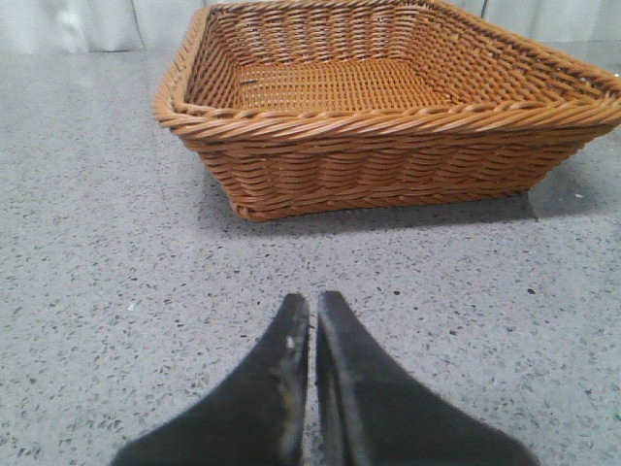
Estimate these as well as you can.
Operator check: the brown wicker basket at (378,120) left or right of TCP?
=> Right
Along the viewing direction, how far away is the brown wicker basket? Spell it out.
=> Twenty-one centimetres
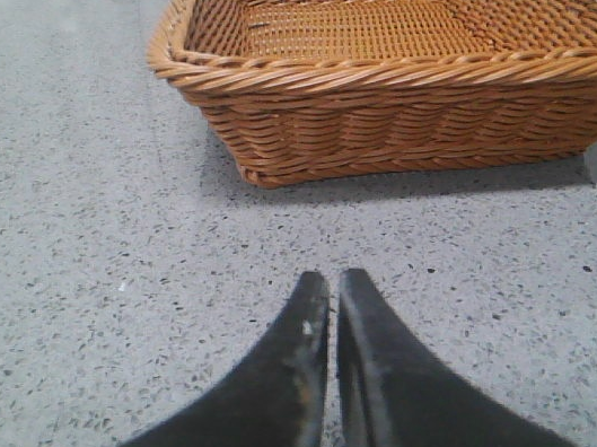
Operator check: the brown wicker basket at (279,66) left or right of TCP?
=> Left
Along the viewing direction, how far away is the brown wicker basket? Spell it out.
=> Twenty-one centimetres
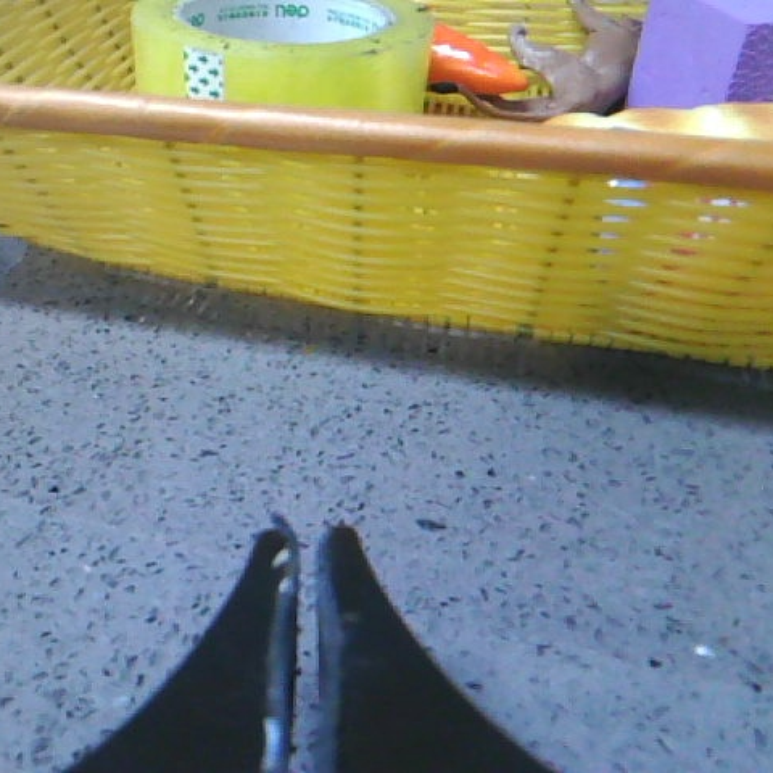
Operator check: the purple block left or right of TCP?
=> Right
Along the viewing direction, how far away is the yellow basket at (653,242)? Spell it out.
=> Seventeen centimetres
